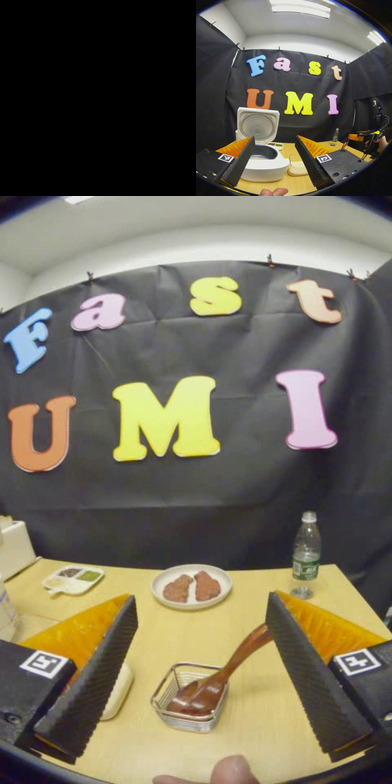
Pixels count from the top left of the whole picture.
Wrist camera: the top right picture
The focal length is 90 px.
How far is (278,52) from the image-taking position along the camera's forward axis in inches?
39.82

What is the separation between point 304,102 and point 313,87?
226mm

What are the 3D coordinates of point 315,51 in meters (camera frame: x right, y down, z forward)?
(0.422, -0.947, 1.333)

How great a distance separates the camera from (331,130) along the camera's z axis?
3.042ft

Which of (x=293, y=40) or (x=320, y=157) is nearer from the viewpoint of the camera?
(x=320, y=157)

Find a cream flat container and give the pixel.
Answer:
(297, 165)

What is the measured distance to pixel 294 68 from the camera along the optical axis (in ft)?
3.318

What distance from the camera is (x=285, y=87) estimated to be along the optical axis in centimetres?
96.4

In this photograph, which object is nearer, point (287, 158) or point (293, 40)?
point (287, 158)

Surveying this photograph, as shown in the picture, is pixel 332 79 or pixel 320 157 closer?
pixel 320 157

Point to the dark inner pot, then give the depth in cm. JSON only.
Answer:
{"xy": [262, 152], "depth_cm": 38.0}

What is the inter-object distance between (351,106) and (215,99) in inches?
60.13

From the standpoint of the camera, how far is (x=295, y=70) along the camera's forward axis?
1.009m

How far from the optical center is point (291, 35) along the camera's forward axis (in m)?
1.475

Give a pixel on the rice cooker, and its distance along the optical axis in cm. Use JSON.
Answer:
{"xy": [265, 164], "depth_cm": 19.9}

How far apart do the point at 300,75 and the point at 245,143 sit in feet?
3.262

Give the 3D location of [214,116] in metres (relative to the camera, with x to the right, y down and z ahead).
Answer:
(-0.769, 0.212, 0.573)

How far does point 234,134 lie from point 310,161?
1016 millimetres

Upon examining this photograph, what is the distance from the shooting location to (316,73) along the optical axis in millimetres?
1049

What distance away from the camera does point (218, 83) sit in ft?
2.075

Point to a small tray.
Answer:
(275,145)
